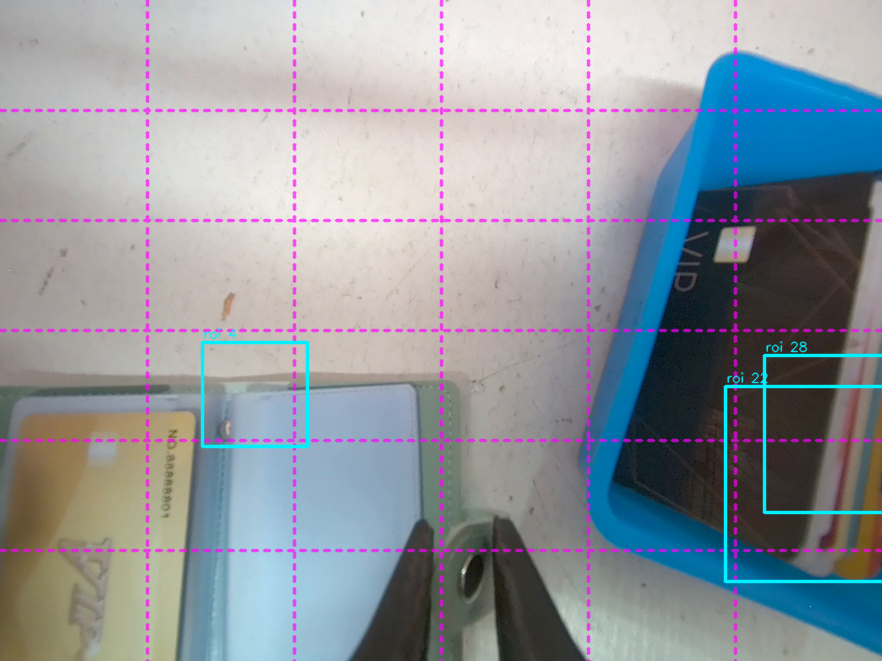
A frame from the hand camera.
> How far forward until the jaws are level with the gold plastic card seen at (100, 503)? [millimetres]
18
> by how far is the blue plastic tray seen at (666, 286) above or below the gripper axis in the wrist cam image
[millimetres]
54 up
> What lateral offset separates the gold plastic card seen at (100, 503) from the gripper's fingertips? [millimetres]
108 left
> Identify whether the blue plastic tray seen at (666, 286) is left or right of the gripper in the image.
right
